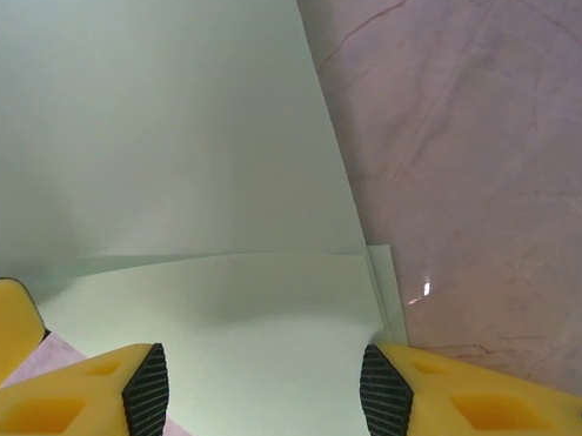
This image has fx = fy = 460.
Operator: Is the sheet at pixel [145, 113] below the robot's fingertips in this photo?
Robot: no
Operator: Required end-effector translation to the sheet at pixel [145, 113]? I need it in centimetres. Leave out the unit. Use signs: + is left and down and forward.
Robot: 2.6, -4.4, 2.9
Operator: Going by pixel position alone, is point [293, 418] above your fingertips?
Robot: no
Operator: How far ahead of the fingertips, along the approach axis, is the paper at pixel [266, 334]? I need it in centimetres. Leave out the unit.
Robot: 1.0
